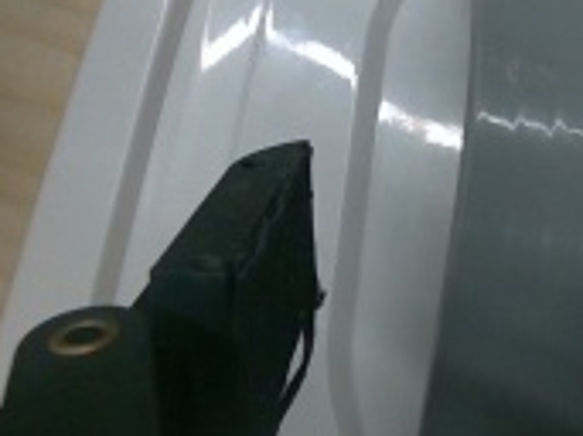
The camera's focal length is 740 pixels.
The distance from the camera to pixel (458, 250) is 0.104 m.
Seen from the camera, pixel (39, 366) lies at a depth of 0.068 m.
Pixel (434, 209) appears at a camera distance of 0.149 m.
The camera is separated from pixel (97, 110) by 0.165 m.
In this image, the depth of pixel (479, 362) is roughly 0.104 m.
